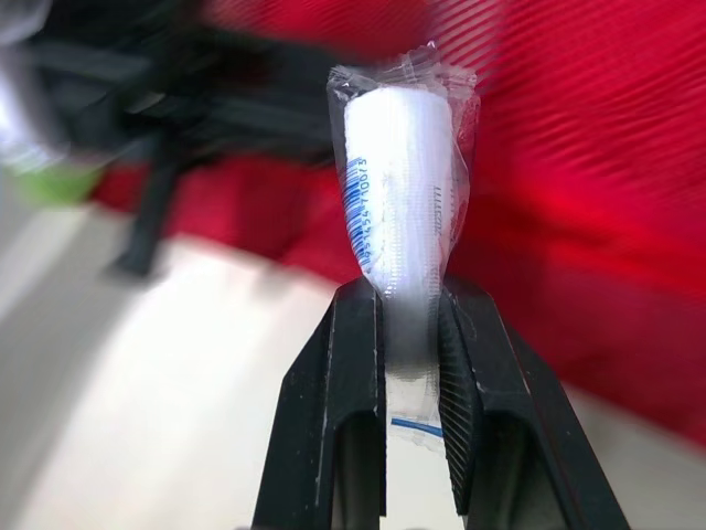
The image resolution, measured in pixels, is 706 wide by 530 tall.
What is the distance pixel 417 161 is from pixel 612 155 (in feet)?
0.262

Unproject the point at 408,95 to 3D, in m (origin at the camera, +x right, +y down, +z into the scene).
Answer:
(0.011, -0.035, 0.090)

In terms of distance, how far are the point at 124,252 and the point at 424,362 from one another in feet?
0.337

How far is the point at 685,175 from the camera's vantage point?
122 mm

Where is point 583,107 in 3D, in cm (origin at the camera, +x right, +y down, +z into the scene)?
(7.2, -5.0, 13.8)

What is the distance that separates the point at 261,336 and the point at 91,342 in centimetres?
9.6

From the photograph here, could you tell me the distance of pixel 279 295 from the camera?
0.171m

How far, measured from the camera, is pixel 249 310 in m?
0.174

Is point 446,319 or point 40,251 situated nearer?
point 446,319

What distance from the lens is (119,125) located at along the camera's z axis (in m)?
0.123

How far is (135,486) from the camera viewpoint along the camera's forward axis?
0.167 m

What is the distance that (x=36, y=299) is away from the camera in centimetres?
22.9

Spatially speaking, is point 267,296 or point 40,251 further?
point 40,251

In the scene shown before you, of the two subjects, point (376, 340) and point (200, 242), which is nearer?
point (376, 340)

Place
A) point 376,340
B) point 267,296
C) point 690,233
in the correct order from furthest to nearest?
point 267,296, point 690,233, point 376,340

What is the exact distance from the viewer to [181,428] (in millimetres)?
168

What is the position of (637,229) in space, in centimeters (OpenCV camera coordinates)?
(8.1, -1.0, 12.4)

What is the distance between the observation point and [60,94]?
0.378 feet

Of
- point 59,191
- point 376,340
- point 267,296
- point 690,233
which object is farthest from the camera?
point 59,191

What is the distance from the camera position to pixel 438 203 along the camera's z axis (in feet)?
0.285

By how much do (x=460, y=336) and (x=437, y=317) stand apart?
1.3cm

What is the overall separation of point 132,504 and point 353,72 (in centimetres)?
17.4
